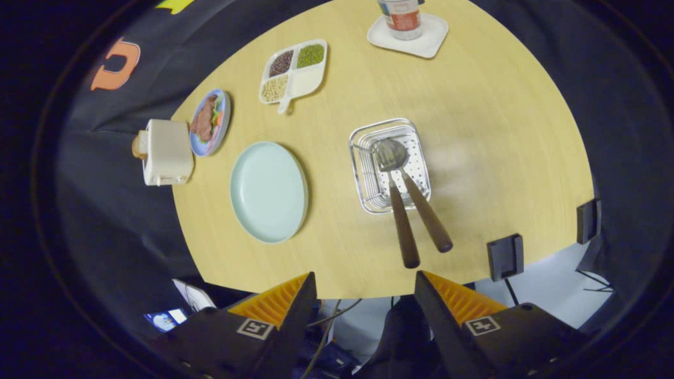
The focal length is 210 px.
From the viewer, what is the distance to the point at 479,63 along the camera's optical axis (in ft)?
0.716

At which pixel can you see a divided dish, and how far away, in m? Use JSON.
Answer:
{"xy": [294, 70], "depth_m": 0.353}

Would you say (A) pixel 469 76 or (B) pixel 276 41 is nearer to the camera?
(A) pixel 469 76

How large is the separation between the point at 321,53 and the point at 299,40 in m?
0.124

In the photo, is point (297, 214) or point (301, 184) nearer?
point (301, 184)

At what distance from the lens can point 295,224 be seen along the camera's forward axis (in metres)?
0.373

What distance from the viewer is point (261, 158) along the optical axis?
15.78 inches

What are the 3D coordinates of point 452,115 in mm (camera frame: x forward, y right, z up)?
(254, 166, 126)

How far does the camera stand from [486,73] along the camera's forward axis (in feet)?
0.711

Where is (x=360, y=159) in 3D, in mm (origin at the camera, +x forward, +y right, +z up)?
(319, 36, 53)

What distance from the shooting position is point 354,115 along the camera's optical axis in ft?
1.051

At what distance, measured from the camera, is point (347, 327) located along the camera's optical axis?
1.108 metres

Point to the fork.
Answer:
[398,208]

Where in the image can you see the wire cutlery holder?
(364,173)

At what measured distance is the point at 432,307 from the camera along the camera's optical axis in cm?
9.1

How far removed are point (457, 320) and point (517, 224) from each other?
260 mm

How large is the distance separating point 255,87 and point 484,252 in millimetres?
615

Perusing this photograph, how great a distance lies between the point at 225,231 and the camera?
491mm

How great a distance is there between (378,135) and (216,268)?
0.661 metres

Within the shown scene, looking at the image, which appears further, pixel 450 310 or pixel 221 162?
pixel 221 162

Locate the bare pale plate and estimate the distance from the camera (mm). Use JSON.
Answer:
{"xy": [268, 191], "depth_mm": 402}
